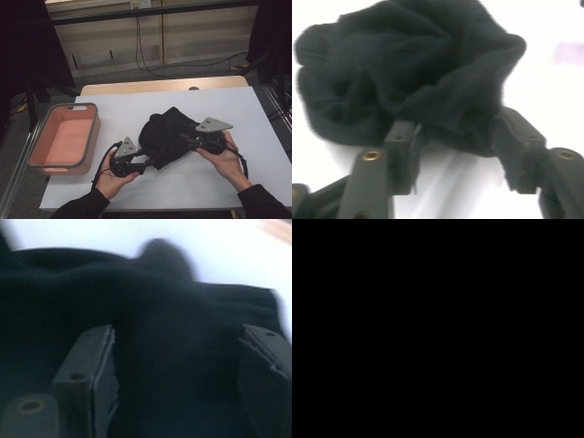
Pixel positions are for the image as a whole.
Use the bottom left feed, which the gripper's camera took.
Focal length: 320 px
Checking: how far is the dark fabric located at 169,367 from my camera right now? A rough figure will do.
6 in
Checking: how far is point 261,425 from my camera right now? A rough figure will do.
3 in
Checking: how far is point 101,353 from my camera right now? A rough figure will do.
3 in
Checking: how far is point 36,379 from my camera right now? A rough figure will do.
6 in
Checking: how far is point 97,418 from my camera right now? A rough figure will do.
3 in
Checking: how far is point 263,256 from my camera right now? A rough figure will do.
13 in
